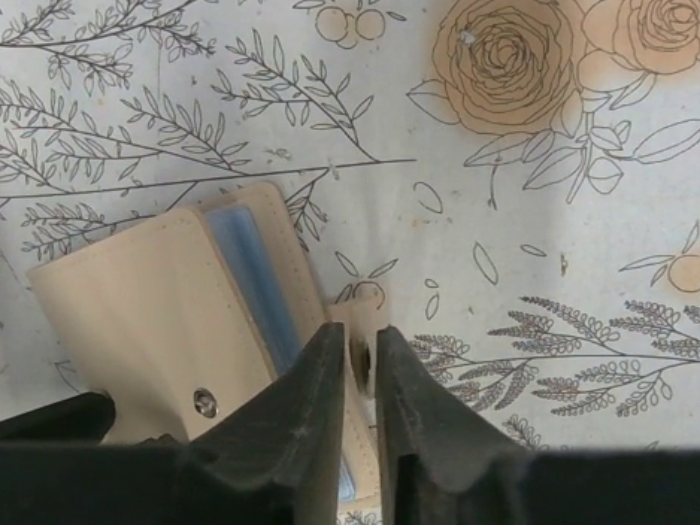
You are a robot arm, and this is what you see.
**Question:** How far is the bluish strip seen at [250, 263] from point [264, 145] (cm)? Roughly is fine.
**Answer:** 3 cm

**Question:** Could you estimate how far the bluish strip seen at [250, 263] is from the camera (cm)? Roughly is fine.
**Answer:** 18 cm

**Question:** What is the Euclidean distance between point [663, 14] and point [269, 178] (cm)? Roughly is fine.
**Answer:** 11 cm

